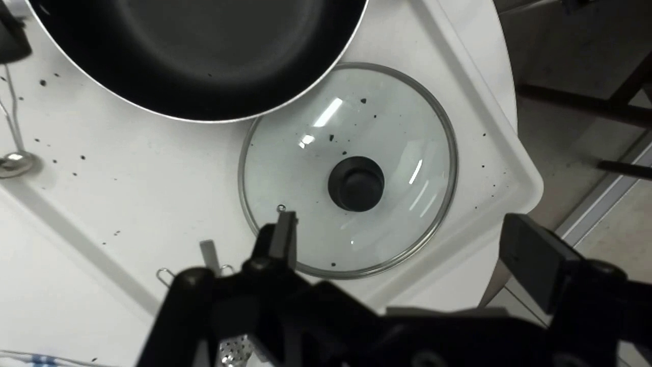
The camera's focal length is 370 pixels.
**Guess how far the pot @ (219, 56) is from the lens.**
14.4 inches.

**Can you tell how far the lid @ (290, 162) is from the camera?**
16.4 inches.

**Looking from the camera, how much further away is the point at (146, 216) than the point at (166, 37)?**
2.2 inches.

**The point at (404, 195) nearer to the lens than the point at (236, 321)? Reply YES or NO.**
NO.

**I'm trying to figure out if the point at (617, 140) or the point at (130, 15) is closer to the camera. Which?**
The point at (130, 15).

